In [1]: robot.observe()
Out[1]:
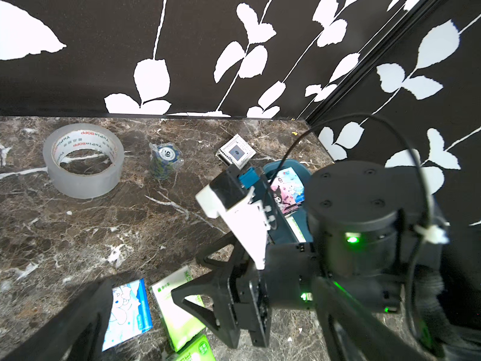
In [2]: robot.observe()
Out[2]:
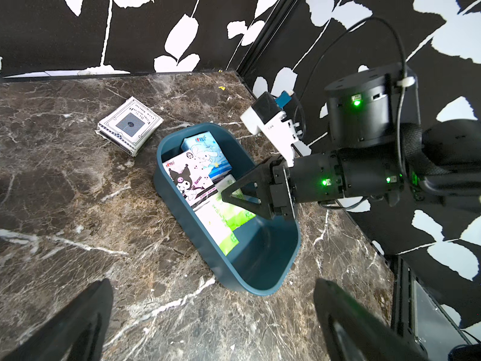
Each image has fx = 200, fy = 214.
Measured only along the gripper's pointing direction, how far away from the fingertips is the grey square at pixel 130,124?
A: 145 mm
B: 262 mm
B
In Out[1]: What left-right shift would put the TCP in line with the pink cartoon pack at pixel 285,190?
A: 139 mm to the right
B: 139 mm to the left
A
